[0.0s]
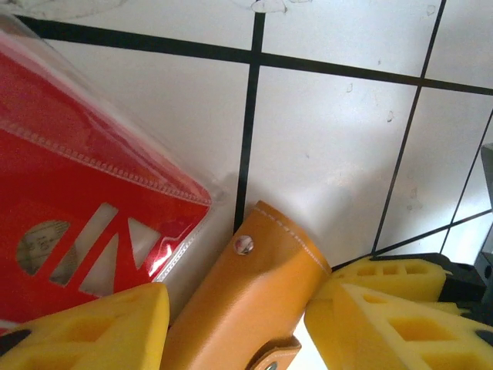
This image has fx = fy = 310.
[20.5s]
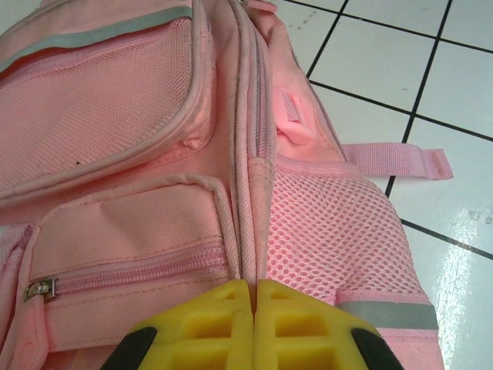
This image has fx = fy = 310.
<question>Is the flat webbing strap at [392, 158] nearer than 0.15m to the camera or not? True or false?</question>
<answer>false</answer>
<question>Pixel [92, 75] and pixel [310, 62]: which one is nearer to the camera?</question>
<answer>pixel [92, 75]</answer>
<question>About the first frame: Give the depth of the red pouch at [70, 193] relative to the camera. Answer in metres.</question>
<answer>about 0.076m</answer>
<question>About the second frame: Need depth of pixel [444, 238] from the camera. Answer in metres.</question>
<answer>about 0.221m</answer>
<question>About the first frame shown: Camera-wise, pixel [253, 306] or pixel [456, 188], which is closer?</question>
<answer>pixel [253, 306]</answer>
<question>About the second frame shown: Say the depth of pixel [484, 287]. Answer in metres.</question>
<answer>about 0.205m</answer>
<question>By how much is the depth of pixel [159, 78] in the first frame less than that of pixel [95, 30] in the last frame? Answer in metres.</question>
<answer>0.106m</answer>
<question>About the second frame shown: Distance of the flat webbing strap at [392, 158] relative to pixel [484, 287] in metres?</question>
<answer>about 0.109m</answer>
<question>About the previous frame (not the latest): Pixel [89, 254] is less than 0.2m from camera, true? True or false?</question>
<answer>true</answer>
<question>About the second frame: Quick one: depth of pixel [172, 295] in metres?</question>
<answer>about 0.108m</answer>
